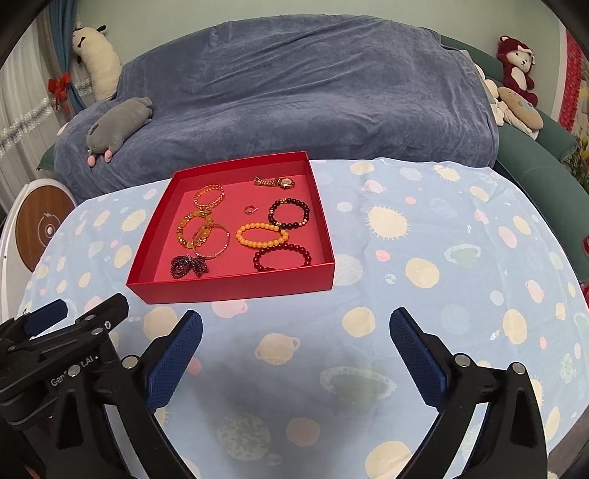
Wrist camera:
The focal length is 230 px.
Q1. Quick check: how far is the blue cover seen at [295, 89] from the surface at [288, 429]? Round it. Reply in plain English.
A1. Just about 45 inches.

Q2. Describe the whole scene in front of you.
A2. You are facing a table covered with a pale blue cloth patterned with planets and dots, with a shallow red box of bracelets and other jewellery on it. Behind the table is a green sofa partly draped with a grey-blue cover, with several plush toys on and around it. Your black gripper fingers with dark blue pads reach in from the lower part of the view.

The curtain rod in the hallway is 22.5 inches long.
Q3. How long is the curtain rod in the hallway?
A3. 22.5 inches

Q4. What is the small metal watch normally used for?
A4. Telling the time.

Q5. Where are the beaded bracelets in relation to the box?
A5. The beaded bracelets are inside the red box.

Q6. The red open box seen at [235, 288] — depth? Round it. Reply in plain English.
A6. 9 inches.

